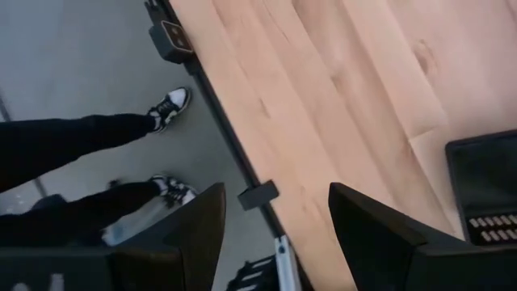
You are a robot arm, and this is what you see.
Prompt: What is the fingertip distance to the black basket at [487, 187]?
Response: roughly 28.2 centimetres

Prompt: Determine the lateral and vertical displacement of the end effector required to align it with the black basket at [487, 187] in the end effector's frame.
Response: 23.0 centimetres to the right, then 7.9 centimetres down

